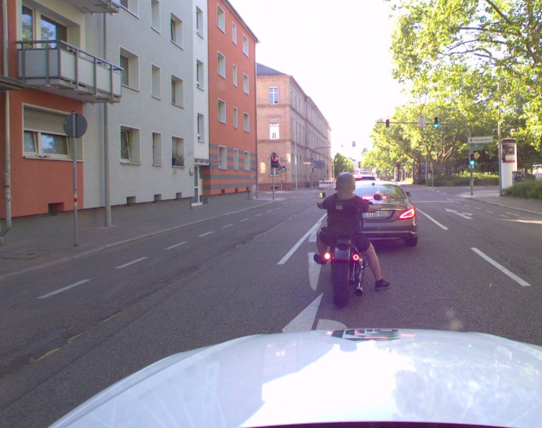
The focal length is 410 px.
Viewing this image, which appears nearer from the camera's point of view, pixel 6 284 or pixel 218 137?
pixel 6 284

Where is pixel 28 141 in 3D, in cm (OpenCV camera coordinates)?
(-621, -197, 1235)

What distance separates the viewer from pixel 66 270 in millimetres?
8560

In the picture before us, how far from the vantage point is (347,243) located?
4.78m

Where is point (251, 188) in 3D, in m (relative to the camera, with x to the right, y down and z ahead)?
(-1.17, -1.93, 31.00)

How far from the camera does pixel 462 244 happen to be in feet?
27.5

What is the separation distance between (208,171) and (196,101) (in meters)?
3.90

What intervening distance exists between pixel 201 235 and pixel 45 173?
14.2ft

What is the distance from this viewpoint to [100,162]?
571 inches

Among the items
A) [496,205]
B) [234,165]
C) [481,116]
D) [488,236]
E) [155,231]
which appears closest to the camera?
[488,236]

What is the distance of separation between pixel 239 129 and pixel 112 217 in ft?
47.1

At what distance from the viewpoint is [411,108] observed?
161ft

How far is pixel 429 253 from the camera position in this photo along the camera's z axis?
24.7ft

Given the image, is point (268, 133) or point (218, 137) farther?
point (268, 133)

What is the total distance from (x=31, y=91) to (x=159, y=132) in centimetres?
641

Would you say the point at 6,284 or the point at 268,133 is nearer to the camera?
the point at 6,284

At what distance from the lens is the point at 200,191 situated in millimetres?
23309

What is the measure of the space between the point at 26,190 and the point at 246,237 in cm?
552

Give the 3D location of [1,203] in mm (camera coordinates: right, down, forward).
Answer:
(-6068, -320, 11187)

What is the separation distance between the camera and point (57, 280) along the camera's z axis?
7840 mm

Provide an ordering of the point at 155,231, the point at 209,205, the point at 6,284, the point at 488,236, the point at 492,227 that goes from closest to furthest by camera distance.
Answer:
the point at 6,284 → the point at 488,236 → the point at 492,227 → the point at 155,231 → the point at 209,205

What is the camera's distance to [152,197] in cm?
1763

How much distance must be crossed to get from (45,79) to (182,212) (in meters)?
9.19
